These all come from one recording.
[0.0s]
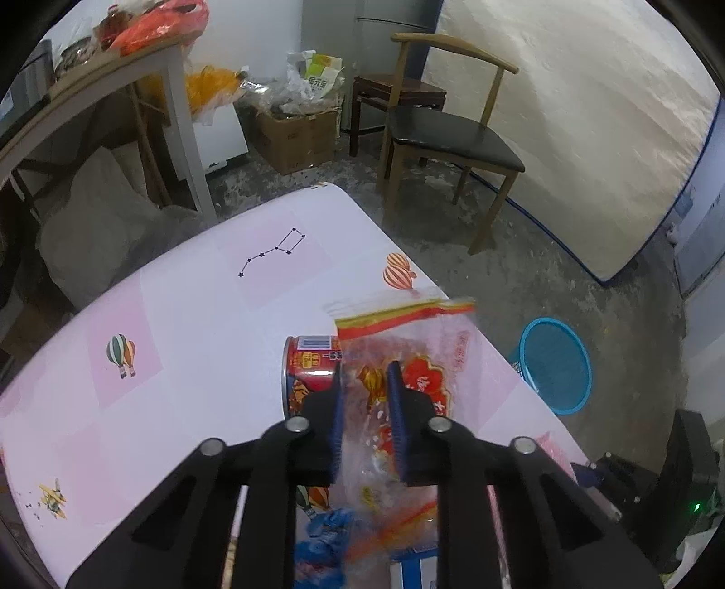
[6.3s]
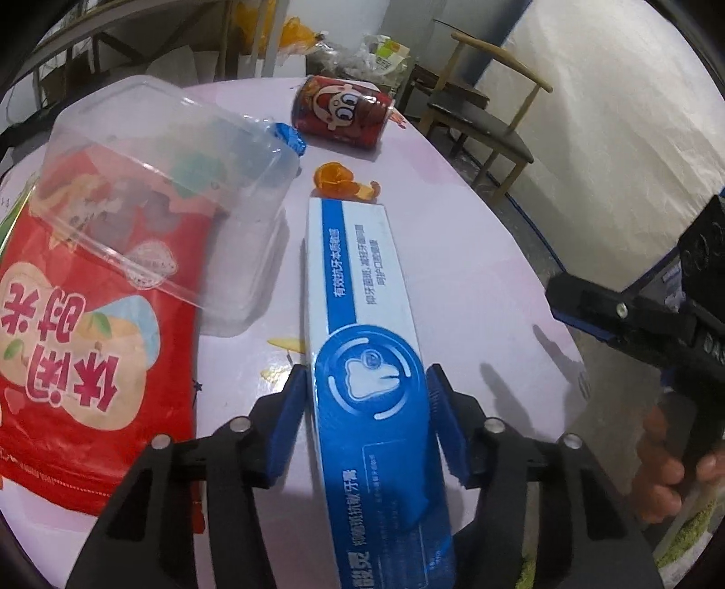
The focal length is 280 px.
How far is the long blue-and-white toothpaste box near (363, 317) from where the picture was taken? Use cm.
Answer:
The camera depth at the long blue-and-white toothpaste box near (363, 317) is 11.3cm.
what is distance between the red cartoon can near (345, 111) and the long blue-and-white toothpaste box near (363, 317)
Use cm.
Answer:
The straight-line distance between the red cartoon can near (345, 111) and the long blue-and-white toothpaste box near (363, 317) is 20.6cm.
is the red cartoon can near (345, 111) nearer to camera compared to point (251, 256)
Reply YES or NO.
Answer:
NO.
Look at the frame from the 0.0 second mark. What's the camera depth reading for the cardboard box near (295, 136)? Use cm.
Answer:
The cardboard box near (295, 136) sits 102.4cm from the camera.
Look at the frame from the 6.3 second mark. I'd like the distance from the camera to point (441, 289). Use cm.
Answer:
By my estimate, point (441, 289) is 18.4cm from the camera.
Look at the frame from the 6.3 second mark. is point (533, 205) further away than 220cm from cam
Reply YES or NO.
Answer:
NO.
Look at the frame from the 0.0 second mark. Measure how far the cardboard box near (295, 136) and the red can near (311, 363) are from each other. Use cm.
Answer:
A straight line from the cardboard box near (295, 136) to the red can near (311, 363) would be 118.9cm long.
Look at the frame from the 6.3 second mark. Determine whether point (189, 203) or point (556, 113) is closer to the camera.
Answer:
In the comparison between point (189, 203) and point (556, 113), the closer to the camera is point (189, 203).
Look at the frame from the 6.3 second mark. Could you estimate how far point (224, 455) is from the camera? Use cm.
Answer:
The picture puts point (224, 455) at a depth of 6.1cm.
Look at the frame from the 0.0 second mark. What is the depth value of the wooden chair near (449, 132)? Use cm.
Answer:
The camera is separated from the wooden chair near (449, 132) by 68.3cm.
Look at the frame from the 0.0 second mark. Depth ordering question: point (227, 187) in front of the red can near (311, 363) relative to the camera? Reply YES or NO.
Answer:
NO.
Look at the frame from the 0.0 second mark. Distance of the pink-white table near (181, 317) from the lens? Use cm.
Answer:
The depth of the pink-white table near (181, 317) is 22.6cm.
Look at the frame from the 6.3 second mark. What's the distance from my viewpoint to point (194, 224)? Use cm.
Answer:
Along the camera's viewing axis, point (194, 224) is 12.3cm out.
